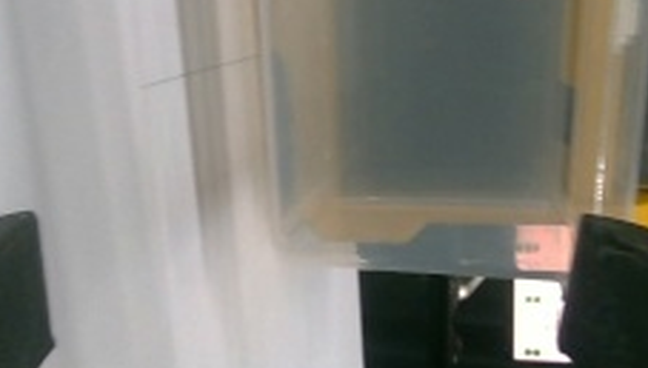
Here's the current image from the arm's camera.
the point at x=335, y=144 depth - 23.9 centimeters.
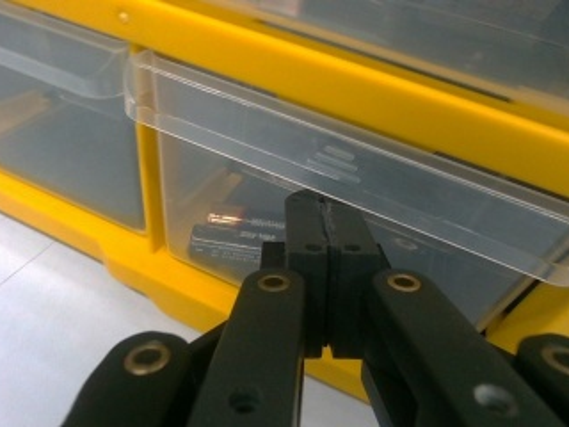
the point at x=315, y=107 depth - 8.9 centimeters.
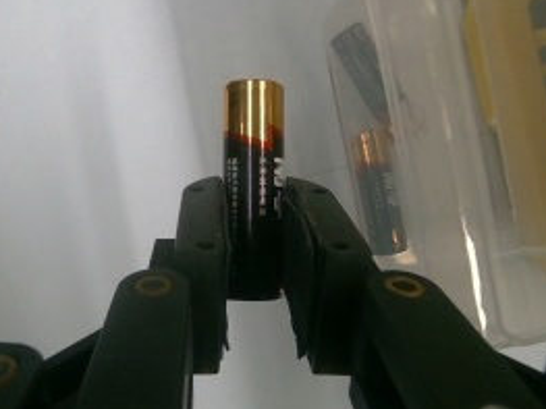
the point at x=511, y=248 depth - 23.7 centimeters.
